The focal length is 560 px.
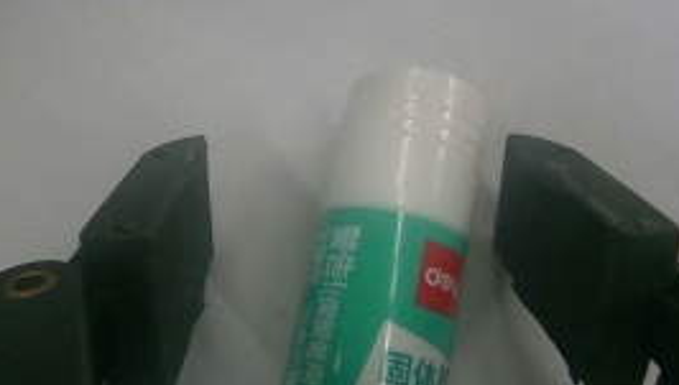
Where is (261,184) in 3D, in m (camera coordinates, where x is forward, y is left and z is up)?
(0.112, 0.016, 0.002)

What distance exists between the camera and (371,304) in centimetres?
8.1

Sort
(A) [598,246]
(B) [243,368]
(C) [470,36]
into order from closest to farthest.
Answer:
(A) [598,246] < (B) [243,368] < (C) [470,36]

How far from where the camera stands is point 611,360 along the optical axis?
72 mm

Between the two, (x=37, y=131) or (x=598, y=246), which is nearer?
(x=598, y=246)

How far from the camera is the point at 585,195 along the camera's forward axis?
7.4 centimetres

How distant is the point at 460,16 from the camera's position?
12.5cm

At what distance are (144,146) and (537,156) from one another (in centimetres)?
7.7

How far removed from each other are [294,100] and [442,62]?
1.31 inches

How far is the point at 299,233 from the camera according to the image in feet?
0.358

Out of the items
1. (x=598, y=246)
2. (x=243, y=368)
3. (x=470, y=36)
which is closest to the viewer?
(x=598, y=246)

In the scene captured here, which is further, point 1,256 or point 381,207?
point 1,256

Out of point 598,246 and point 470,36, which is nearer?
point 598,246

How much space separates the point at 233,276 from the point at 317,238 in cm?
2.5

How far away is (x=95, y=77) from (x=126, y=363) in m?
0.076

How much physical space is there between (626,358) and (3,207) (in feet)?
0.373

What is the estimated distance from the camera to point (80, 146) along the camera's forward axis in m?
0.115

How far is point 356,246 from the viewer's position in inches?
3.32

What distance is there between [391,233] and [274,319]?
0.108ft

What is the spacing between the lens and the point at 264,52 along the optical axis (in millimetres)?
123

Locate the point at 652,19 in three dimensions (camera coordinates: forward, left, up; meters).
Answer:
(0.125, -0.069, 0.039)

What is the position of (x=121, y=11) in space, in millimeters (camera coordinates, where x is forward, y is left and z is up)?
(126, 51, 42)

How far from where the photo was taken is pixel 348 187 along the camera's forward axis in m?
0.090
